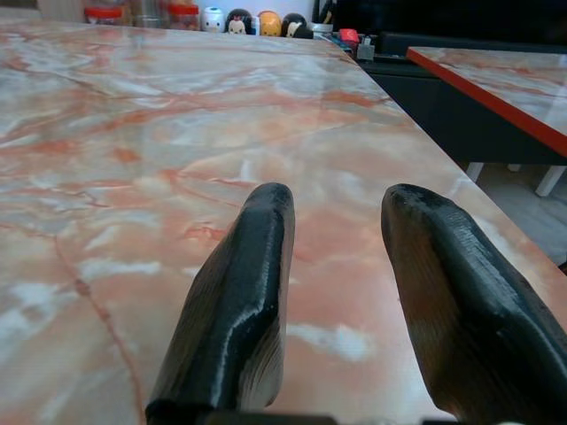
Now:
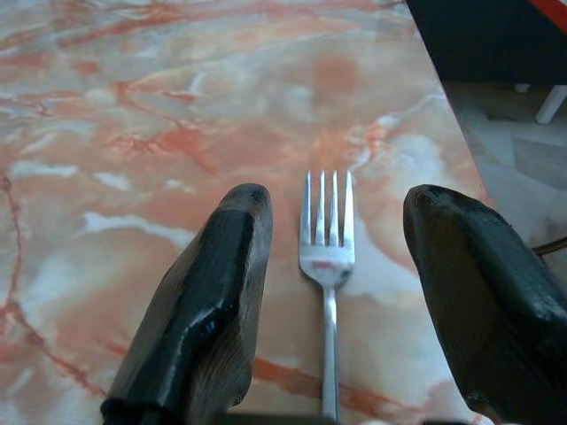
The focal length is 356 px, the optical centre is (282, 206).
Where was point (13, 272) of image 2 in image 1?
[137, 395]
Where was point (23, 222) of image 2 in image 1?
[121, 332]
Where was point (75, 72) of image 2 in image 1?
[112, 159]
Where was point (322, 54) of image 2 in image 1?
[348, 143]
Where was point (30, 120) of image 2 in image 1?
[82, 212]
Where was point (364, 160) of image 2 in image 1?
hidden
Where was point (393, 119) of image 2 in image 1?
hidden
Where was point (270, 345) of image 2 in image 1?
out of view
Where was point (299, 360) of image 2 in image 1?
out of view
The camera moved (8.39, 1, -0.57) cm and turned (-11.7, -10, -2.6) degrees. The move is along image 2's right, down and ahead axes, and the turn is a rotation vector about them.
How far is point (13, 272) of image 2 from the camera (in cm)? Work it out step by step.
Same point in image 1: (137, 395)
Lens distortion: small
Corrected for the turn = (137, 395) rotated by (11.7, 10, 2.6) degrees = (208, 298)
Parallax in x = 208 - 13 = 195 px
Pixels from centre = 208 - 282 = -74 px
Depth = (focal length · move right - pixels from centre · move ahead) / parallax = (356 · 8.39 - (-74) · (-0.57)) / 195 = (2986.84 - 42.18) / 195 = 2944.66 / 195 = 15.1 cm
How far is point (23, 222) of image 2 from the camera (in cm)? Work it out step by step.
Same point in image 1: (121, 332)
Lens distortion: small
Corrected for the turn = (121, 332) rotated by (11.7, 10, 2.6) degrees = (193, 244)
Parallax in x = 193 - 23 = 170 px
Pixels from centre = 193 - 282 = -89 px
Depth = (focal length · move right - pixels from centre · move ahead) / parallax = (356 · 8.39 - (-89) · (-0.57)) / 170 = (2986.84 - 50.73) / 170 = 2936.11 / 170 = 17.3 cm
